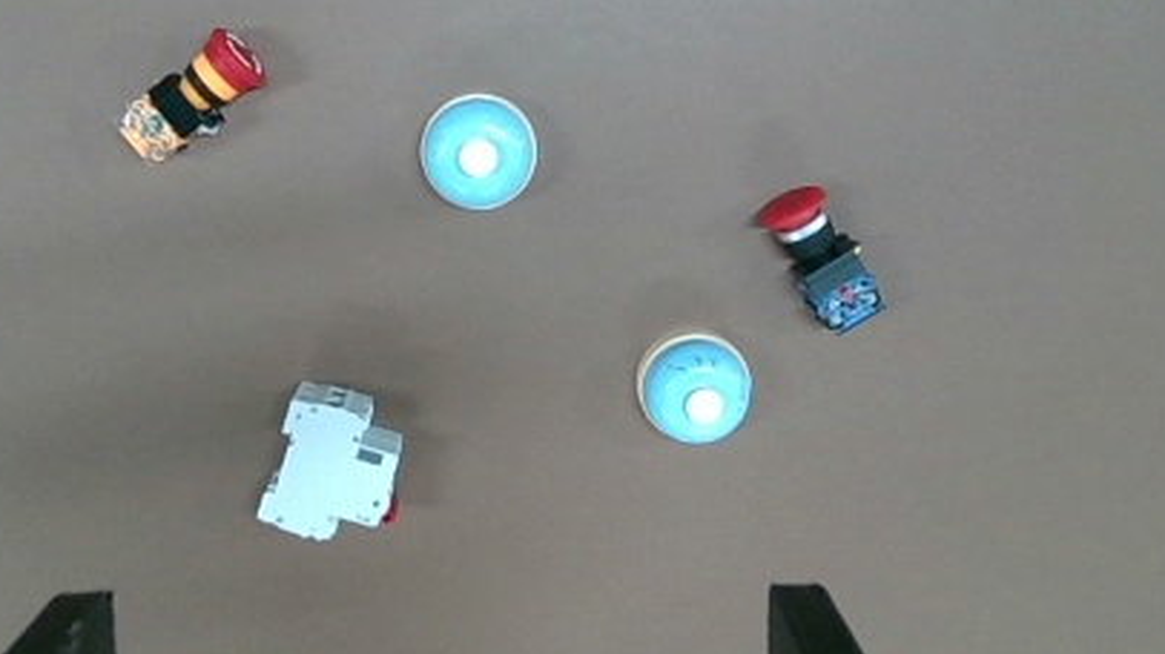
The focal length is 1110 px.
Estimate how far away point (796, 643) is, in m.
0.133
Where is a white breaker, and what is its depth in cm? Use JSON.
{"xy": [331, 480], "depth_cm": 61.0}
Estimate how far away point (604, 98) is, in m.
0.617
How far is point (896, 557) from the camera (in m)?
0.660
